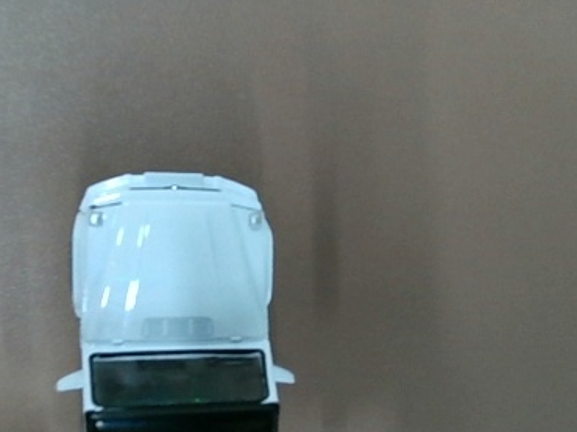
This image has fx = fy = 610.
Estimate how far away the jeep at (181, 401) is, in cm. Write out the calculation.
True span ≈ 4.2 cm
Opposite edges: (83, 401), (276, 401)
Span in the image = 276 - 83 = 193 px
Depth = focal length × true span / span in the image = 610 × 4.2 / 193 = 13.3 cm
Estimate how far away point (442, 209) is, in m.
0.180
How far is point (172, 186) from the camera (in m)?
0.150
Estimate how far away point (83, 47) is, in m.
0.160
